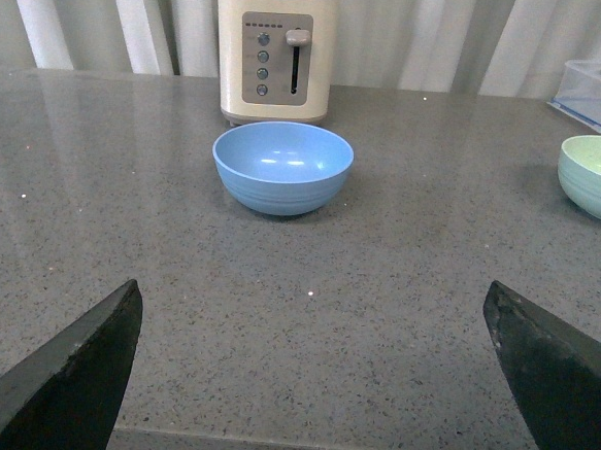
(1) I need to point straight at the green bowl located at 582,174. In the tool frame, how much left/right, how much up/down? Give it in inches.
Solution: It's 11.4 in right and 3.8 in down.
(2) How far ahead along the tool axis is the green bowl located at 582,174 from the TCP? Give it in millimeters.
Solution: 275 mm ahead.
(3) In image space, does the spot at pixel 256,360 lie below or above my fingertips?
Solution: The spot at pixel 256,360 appears below the fingertips in the picture.
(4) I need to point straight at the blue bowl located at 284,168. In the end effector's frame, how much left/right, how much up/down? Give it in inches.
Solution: You'd move 0.3 in right and 4.8 in down.
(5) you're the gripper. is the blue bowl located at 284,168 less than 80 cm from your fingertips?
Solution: Yes
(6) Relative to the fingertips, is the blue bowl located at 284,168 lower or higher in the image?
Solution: In the image, the blue bowl located at 284,168 appears higher than the fingertips.
